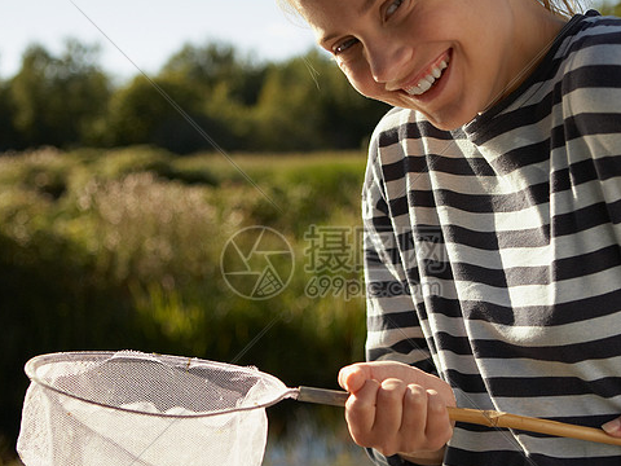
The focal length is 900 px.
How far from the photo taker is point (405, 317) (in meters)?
1.13

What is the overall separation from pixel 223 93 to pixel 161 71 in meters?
1.01

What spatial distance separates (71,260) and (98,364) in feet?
11.7

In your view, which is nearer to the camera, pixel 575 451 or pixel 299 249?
pixel 575 451

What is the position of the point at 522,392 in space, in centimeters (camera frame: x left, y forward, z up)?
(-21, 90, -16)

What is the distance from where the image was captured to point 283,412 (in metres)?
4.24

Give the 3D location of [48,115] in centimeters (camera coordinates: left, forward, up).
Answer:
(283, 991, 126)

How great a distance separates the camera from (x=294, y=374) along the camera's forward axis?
4.25 meters

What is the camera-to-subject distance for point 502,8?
903 mm

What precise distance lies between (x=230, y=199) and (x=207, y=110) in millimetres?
4966

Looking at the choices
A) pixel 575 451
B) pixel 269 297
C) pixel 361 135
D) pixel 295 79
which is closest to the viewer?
pixel 575 451

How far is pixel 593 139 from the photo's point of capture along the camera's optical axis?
0.80 metres

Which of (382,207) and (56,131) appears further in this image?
(56,131)

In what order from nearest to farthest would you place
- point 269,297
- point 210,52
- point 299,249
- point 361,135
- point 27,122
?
1. point 269,297
2. point 299,249
3. point 361,135
4. point 27,122
5. point 210,52

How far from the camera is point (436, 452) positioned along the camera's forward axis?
1067 mm

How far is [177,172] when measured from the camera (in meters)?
8.23

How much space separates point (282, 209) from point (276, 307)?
207 cm

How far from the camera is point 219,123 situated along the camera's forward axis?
1095 cm

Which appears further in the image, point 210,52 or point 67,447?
point 210,52

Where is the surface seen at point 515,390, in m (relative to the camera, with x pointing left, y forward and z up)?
(-0.21, 0.90, -0.16)

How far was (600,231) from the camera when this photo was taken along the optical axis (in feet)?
2.71

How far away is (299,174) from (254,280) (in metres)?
3.29

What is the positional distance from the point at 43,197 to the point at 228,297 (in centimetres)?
290
